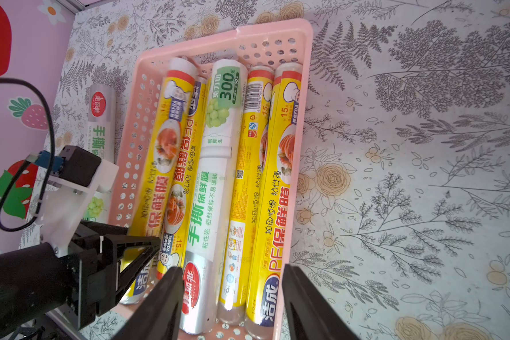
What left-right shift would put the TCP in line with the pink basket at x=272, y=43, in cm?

right by 5 centimeters

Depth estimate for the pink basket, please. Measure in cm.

23 centimeters

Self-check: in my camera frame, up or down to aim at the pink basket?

up

